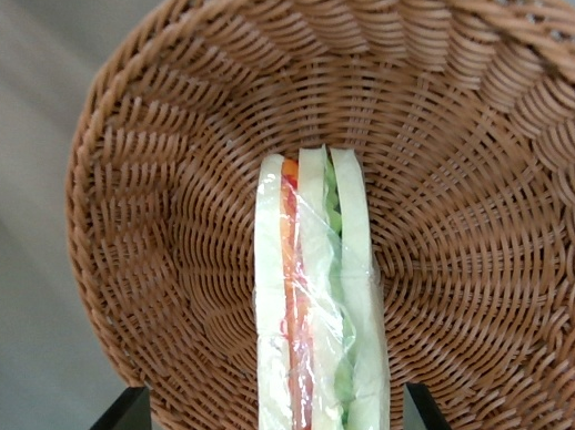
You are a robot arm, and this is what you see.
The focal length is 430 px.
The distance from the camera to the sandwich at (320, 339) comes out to 16.7 cm.
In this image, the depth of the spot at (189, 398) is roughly 27.6 cm.
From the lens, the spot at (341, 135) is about 22.3 cm away.
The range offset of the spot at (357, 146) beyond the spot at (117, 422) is 10.3 cm.
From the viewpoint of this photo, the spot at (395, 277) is 24.3 cm away.
